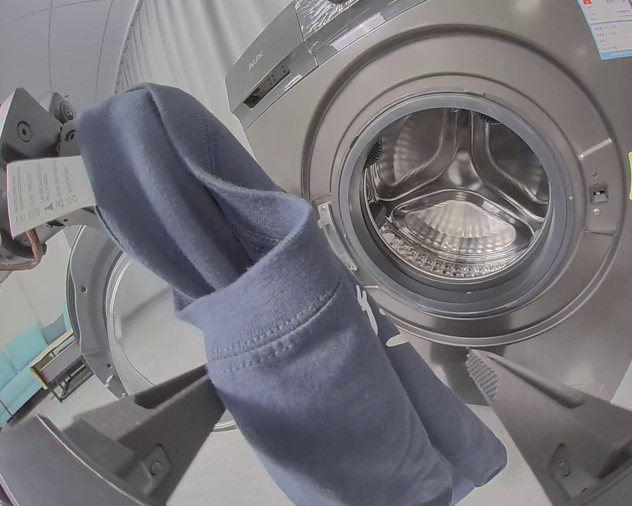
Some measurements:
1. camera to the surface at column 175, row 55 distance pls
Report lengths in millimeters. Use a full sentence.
In camera coordinates, the surface at column 175, row 55 has a depth of 1160 millimeters.
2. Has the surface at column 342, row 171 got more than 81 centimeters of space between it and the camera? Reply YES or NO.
NO.
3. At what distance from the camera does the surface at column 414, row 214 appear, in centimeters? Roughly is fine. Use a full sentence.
Looking through the camera, the surface at column 414, row 214 is about 60 centimeters away.
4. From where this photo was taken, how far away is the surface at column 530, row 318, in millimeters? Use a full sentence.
The distance between the lens and the surface at column 530, row 318 is 243 millimeters.
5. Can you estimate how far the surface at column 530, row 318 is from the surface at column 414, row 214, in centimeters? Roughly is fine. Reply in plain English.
Straight-line distance, the surface at column 414, row 214 to the surface at column 530, row 318: 41 centimeters.
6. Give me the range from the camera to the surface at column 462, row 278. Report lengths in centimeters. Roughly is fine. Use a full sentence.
From where the picture was taken, the surface at column 462, row 278 is about 37 centimeters away.
